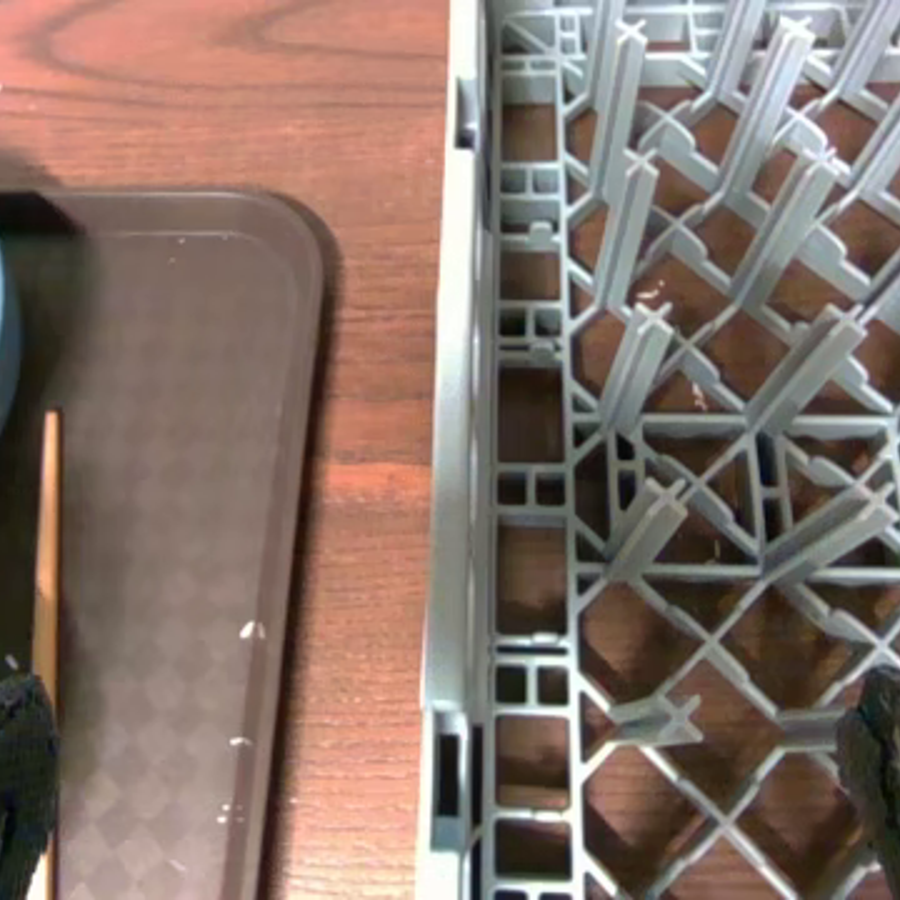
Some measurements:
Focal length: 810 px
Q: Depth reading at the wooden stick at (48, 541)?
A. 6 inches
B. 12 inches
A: B
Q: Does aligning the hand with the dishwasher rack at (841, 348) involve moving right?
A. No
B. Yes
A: B
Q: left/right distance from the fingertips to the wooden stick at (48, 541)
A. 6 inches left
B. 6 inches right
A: A
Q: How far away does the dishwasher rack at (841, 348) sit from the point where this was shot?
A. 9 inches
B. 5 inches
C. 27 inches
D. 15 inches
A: A
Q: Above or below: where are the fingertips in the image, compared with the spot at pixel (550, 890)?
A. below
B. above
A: B
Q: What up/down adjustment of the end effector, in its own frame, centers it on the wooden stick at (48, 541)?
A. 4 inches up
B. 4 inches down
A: B
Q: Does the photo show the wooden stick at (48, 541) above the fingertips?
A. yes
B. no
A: A
